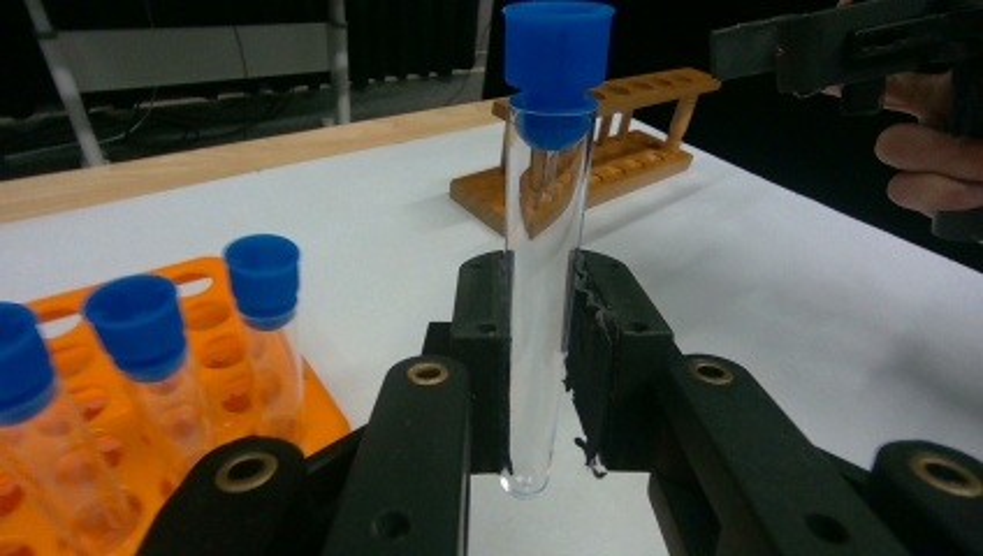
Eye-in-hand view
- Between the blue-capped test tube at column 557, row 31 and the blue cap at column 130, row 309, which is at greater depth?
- The blue cap.
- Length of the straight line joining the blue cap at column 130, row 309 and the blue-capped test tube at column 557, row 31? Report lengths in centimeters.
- I get 9.6 cm.
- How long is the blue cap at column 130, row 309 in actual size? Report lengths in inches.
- Estimated 0.9 in.
